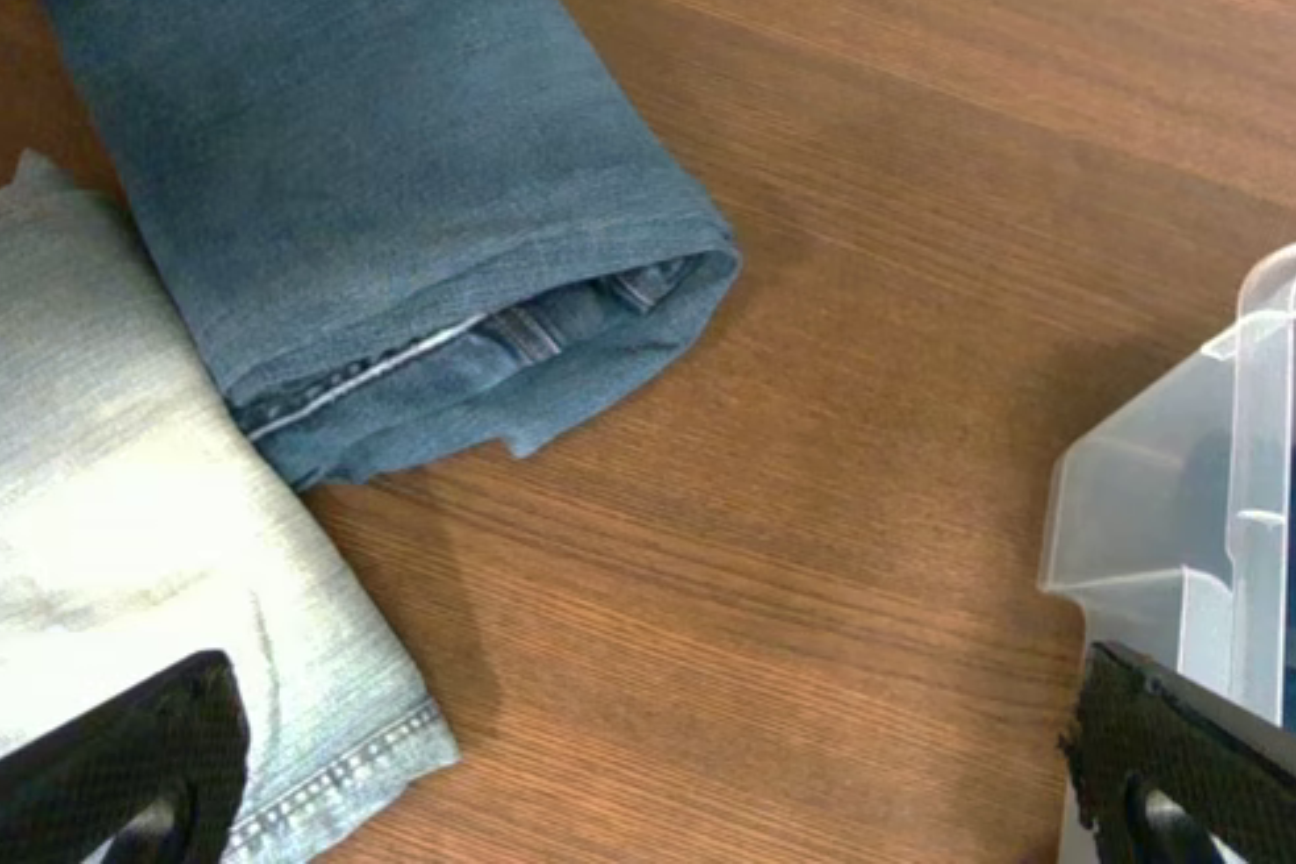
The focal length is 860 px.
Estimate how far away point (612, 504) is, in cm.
33.2
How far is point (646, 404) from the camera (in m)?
0.348
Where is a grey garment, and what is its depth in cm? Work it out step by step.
Pixel: (438, 241)
Edges: (167, 280), (596, 60)
Apparent span = sqrt((596 - 167)^2 + (280 - 60)^2) = 482 px
Physical span ≈ 18.0 cm
Distance from the camera = focal length * physical span / apparent span = 860 * 18.0 / 482 = 32.1 cm
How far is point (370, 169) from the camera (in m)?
0.307
